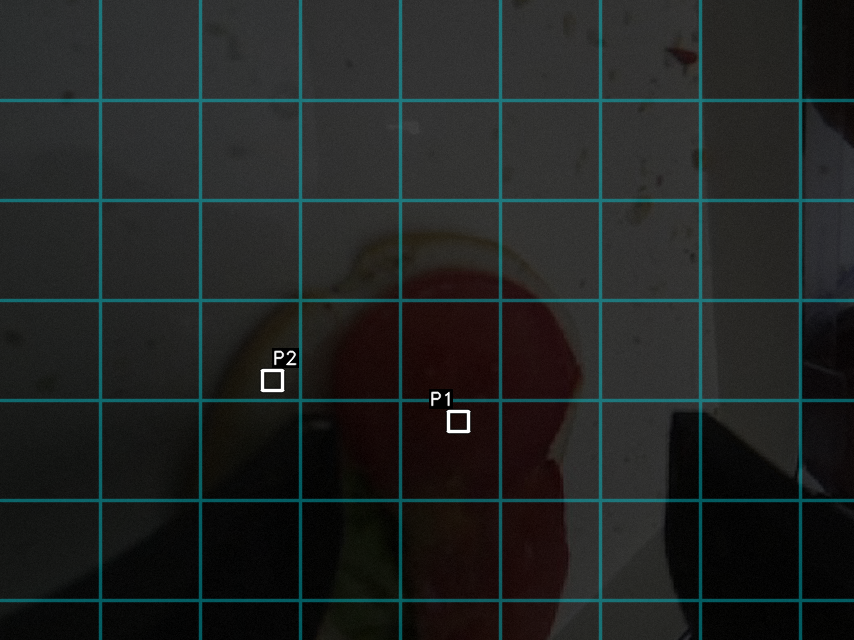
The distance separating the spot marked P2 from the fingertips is 4 centimetres.
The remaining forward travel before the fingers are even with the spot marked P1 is 2 centimetres.
